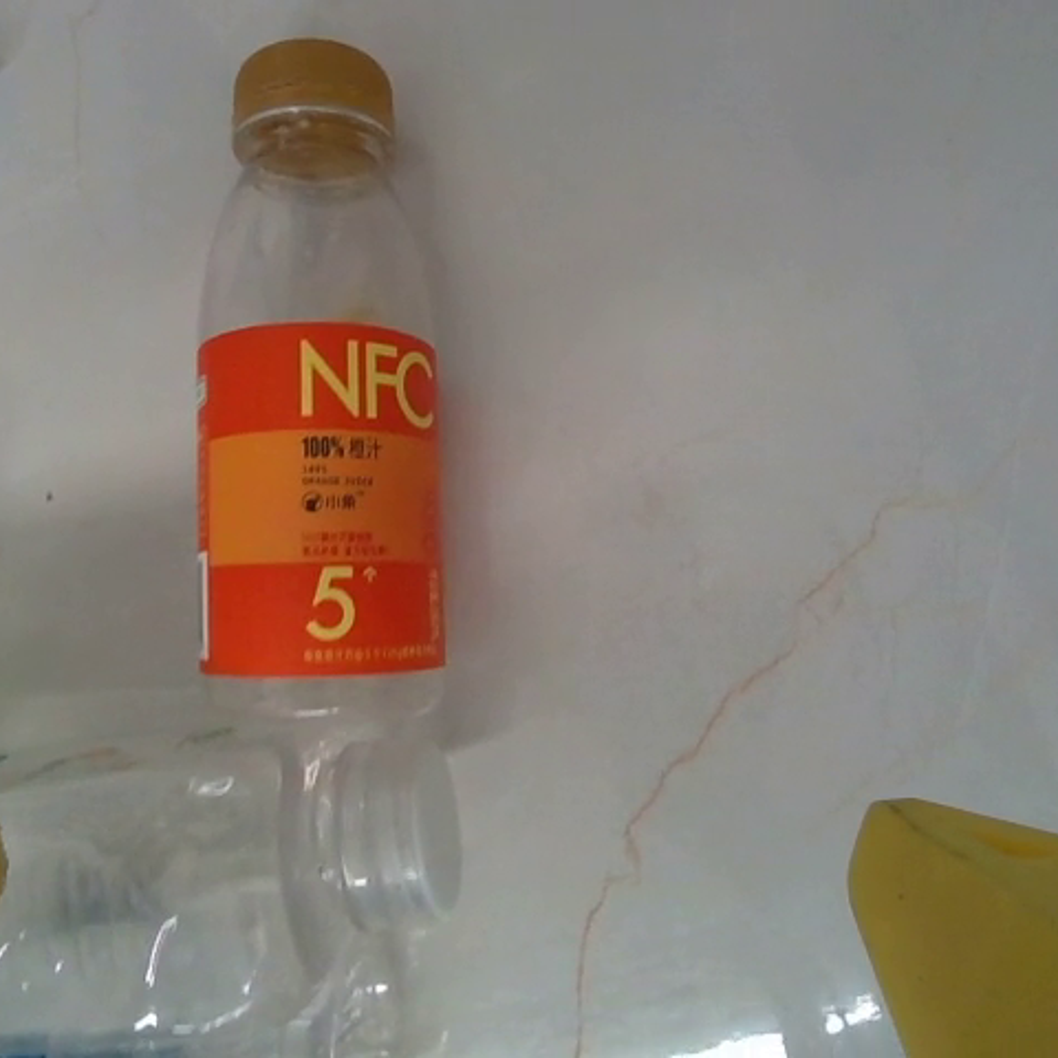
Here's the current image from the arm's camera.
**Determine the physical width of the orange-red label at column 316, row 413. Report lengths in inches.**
I'd estimate 2.1 inches.

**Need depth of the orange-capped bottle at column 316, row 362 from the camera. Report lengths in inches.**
Depth: 7.3 inches.

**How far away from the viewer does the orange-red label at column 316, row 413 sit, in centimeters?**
Roughly 18.4 centimeters from the viewpoint.

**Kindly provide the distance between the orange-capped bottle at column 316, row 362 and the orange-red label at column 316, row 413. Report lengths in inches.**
Approximately 0.4 inches.

